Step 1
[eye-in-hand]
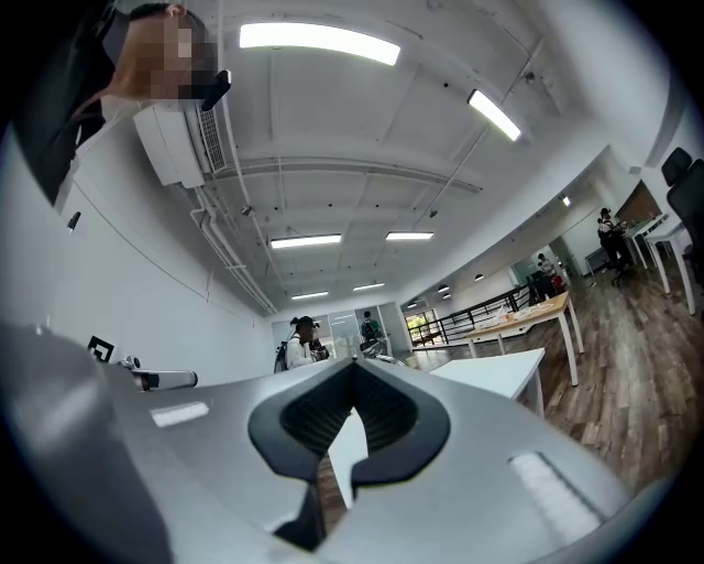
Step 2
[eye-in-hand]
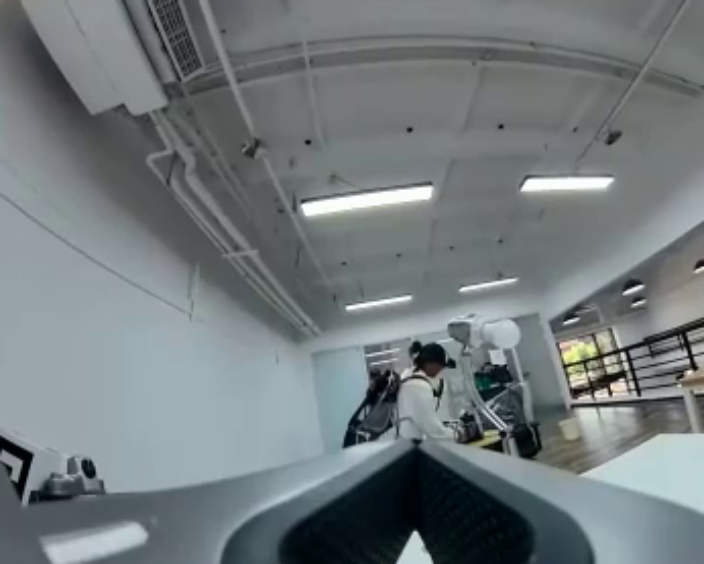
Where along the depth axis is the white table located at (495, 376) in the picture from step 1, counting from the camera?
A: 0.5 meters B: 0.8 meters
A
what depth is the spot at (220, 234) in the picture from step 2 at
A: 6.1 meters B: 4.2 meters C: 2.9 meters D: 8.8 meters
C
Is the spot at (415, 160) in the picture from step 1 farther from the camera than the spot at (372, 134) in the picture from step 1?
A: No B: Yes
B
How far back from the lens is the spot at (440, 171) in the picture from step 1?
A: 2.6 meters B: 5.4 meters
A
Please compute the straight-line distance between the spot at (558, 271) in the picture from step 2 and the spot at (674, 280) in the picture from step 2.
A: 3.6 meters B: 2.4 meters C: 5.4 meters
B
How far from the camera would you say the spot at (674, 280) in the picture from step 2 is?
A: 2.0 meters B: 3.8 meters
B
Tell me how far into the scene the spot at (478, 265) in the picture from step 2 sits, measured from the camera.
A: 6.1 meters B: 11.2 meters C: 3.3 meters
A
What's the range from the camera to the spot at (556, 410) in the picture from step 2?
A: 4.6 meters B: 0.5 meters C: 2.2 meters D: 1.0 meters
A
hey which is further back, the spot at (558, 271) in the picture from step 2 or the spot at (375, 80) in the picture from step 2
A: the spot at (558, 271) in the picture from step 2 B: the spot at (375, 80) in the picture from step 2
A
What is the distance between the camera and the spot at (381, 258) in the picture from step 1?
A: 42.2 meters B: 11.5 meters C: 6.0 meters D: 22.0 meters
C
